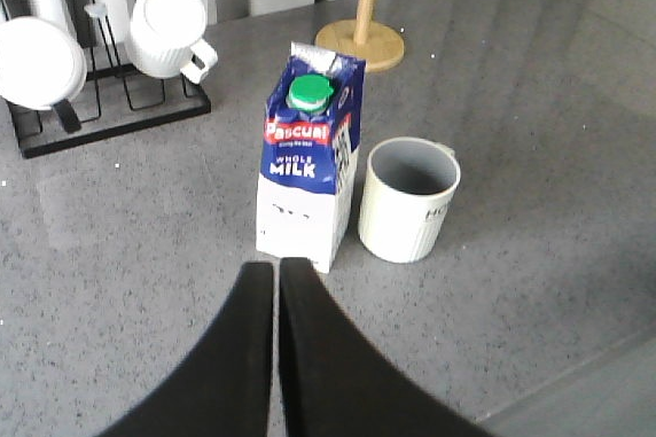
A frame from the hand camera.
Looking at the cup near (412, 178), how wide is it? roughly 74 millimetres
